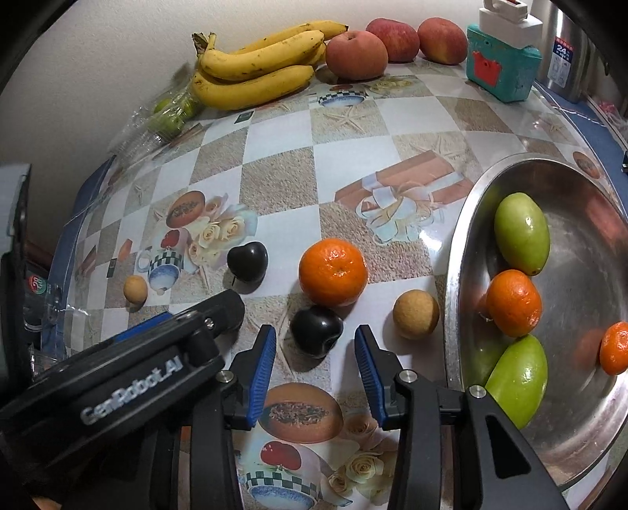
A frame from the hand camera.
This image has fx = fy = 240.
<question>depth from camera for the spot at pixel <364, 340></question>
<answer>Roughly 107 mm.</answer>
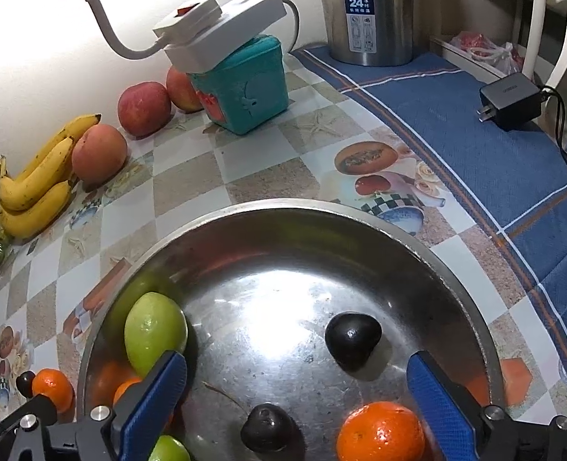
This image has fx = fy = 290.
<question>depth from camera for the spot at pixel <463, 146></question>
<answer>Roughly 216 mm.</answer>
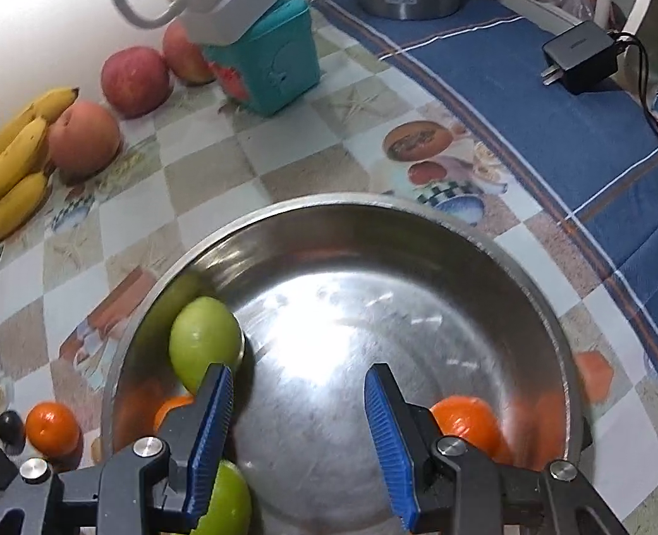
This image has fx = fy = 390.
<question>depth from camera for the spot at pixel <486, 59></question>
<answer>Roughly 311 mm.</answer>
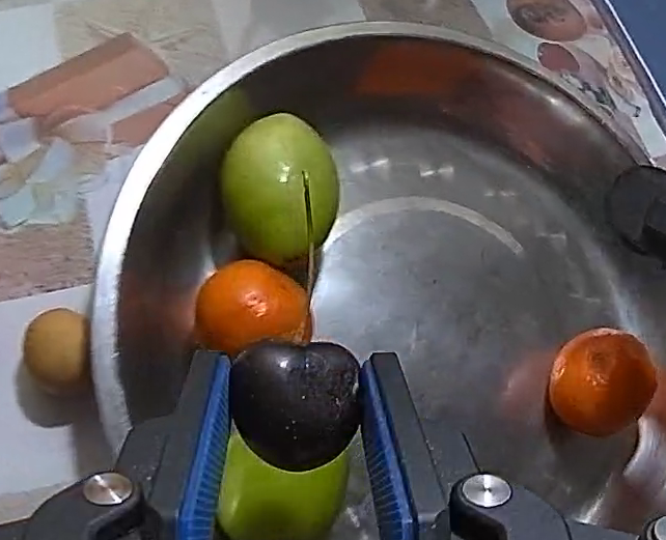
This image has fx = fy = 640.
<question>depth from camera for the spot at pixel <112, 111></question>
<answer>Roughly 222 mm.</answer>
